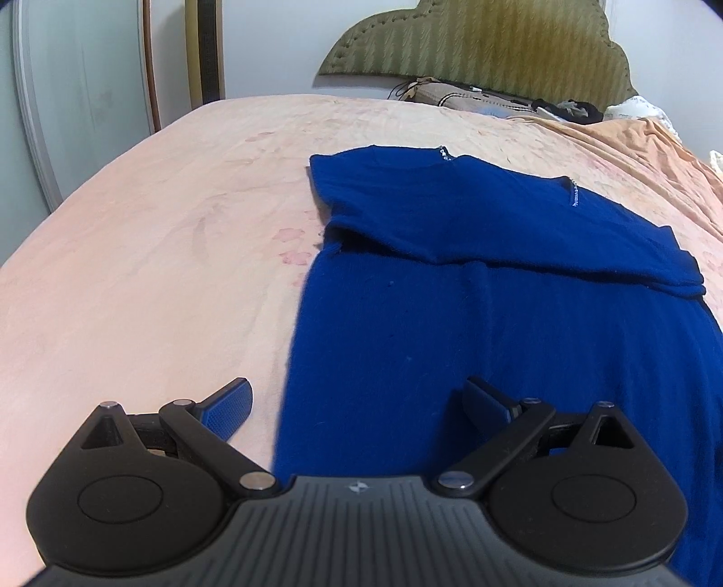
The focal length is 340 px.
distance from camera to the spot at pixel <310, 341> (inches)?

7.0 in

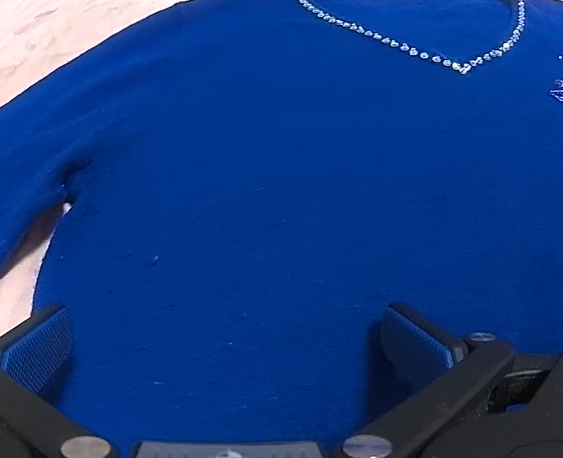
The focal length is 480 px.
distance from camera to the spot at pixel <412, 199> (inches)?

8.1 in

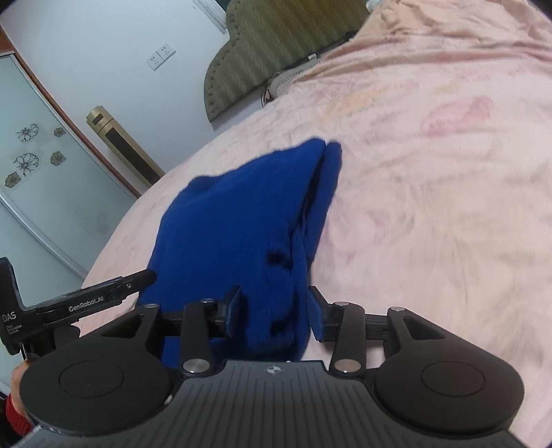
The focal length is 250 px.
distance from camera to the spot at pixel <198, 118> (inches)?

55.5 in

